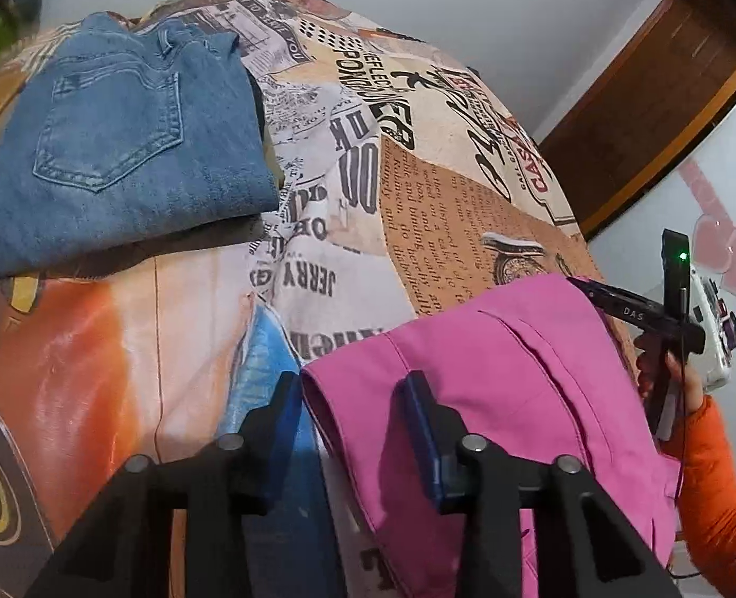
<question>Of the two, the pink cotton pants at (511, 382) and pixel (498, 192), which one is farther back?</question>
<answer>pixel (498, 192)</answer>
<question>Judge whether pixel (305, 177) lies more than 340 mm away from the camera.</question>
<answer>No.</answer>
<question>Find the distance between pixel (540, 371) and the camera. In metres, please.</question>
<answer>0.130</answer>
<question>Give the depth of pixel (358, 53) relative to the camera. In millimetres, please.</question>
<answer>400</answer>
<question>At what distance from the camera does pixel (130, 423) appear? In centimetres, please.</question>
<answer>10.8</answer>
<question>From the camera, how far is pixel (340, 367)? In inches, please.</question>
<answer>4.7</answer>
